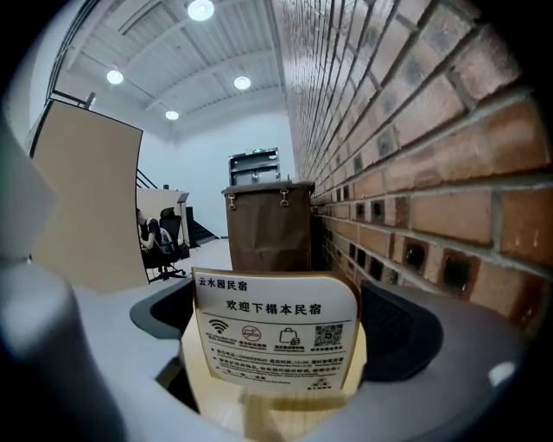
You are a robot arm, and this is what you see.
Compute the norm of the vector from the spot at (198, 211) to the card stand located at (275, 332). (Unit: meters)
5.456 meters

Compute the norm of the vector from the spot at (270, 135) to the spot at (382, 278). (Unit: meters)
4.911 meters

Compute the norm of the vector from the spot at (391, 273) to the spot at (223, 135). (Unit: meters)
5.633 meters

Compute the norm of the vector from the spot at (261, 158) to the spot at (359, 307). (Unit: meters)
4.726 meters

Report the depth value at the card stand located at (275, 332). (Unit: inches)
2.7 inches

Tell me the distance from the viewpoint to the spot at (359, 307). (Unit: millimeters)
65 millimeters

